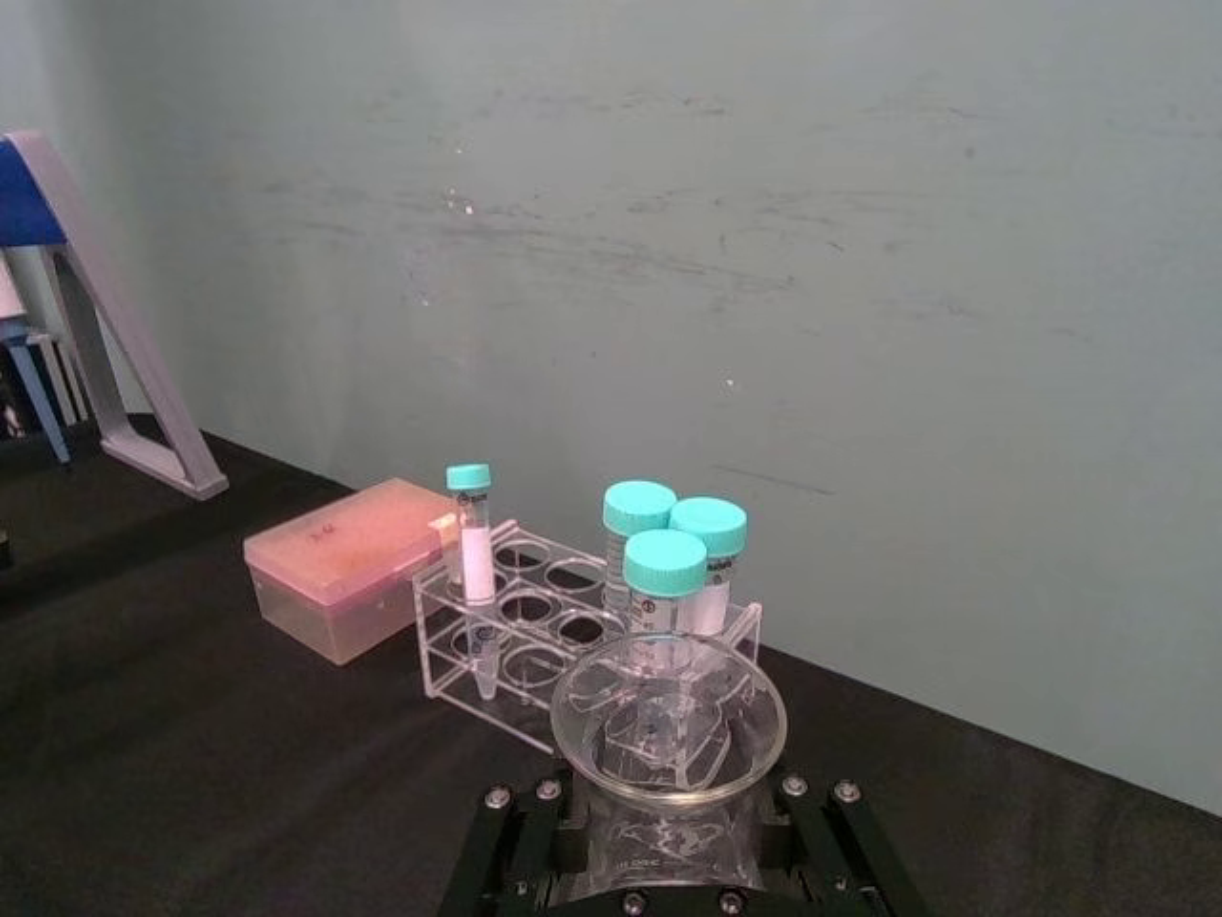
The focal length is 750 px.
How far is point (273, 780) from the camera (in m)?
0.356
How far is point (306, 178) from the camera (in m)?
0.965
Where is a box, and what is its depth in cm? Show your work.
Location: (333, 572)
Edges: (262, 615), (440, 540)
Size in pixels = sqrt((440 - 262)**2 + (615 - 540)**2) = 193 px
Physical size ~ 11.8 cm
Distance = focal length * physical size / size in pixels = 750 * 11.8 / 193 = 45.9 cm
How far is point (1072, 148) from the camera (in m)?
0.513
